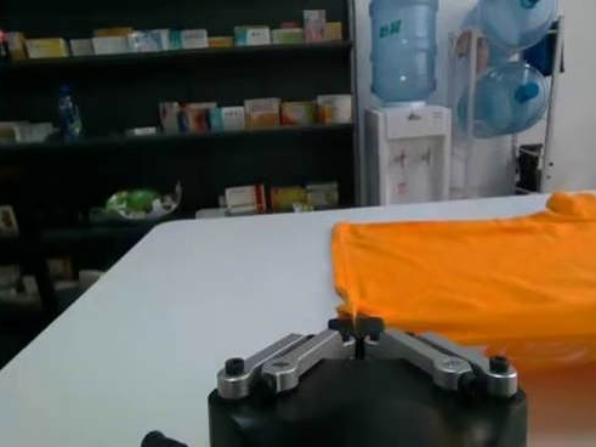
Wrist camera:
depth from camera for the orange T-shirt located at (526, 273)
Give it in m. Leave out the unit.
0.41
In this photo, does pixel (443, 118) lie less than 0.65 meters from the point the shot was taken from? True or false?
False
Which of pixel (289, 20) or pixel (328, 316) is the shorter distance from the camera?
pixel (328, 316)
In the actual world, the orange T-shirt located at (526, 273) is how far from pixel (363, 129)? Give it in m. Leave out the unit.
1.41
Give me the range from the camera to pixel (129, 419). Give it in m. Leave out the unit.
0.28
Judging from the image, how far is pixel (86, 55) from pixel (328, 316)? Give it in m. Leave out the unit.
1.56
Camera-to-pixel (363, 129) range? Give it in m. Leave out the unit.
1.74
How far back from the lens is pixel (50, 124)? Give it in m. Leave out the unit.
1.75
